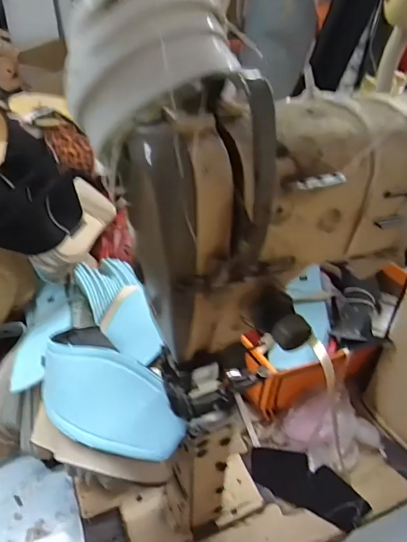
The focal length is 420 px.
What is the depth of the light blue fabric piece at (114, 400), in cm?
35.3
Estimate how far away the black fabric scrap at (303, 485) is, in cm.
47.2
